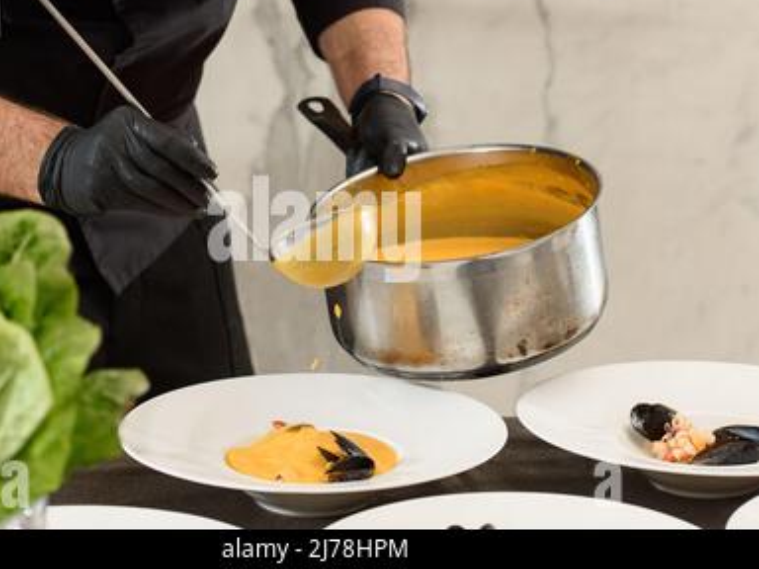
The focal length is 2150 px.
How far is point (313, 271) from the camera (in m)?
1.632
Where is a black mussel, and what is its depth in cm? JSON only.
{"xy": [346, 461], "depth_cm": 157.8}
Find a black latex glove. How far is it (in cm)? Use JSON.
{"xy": [125, 168], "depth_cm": 177.2}
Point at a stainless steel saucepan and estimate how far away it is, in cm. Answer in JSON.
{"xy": [479, 287], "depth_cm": 158.4}
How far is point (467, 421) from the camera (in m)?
1.656
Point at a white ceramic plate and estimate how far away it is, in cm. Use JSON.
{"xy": [323, 406], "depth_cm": 173.6}
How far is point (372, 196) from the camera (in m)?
1.742
